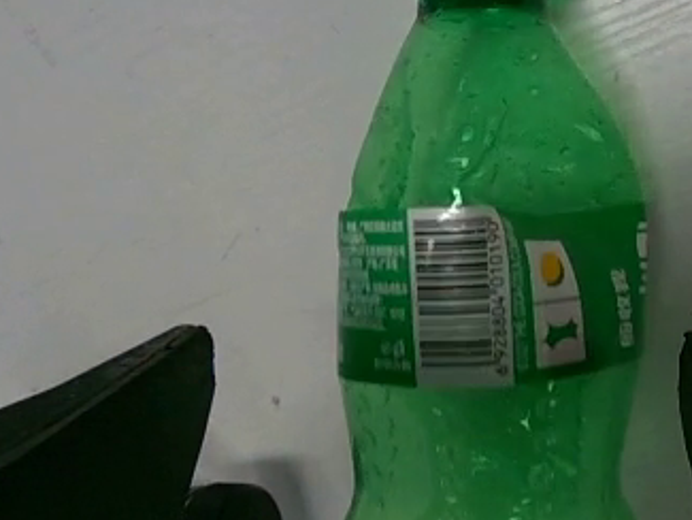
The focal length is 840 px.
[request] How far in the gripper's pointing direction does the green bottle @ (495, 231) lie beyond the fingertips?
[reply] 1.1 centimetres
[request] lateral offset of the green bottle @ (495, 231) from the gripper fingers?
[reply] 0.9 centimetres to the right
